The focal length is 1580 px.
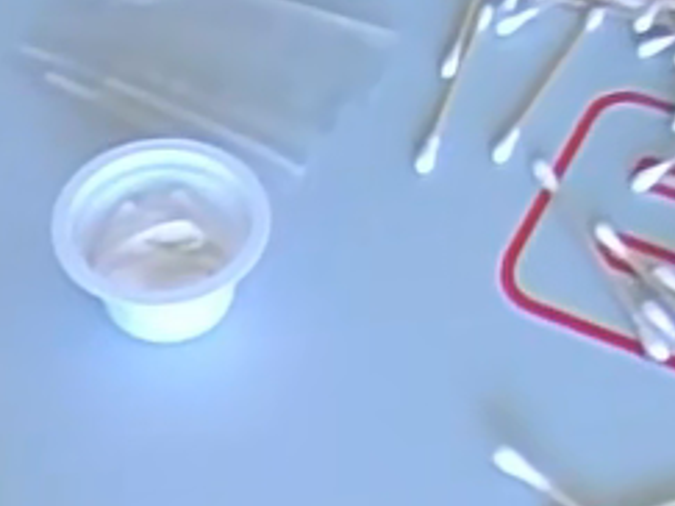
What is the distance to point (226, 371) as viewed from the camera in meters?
0.41

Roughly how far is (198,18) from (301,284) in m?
0.10

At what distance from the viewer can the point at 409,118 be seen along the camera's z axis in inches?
18.12

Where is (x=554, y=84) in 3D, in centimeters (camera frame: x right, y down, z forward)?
(6.4, -5.0, 46.8)

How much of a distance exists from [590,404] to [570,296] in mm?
35

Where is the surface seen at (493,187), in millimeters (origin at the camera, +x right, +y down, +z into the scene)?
(44, -18, 446)

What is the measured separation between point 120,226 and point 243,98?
0.07m

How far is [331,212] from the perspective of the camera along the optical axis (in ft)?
1.44

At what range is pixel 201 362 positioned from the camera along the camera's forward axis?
1.338 ft

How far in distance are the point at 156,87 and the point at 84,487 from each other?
132 millimetres

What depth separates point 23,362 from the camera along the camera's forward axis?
1.321 ft

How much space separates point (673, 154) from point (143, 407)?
16.7 cm

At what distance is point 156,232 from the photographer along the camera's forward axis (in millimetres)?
401

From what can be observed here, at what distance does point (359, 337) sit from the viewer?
0.41m

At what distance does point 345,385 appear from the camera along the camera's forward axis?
40.1 cm

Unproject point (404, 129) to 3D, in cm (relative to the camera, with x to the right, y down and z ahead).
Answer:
(1.9, -3.6, 45.8)

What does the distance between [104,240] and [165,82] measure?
0.252 ft

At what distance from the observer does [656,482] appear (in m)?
0.39
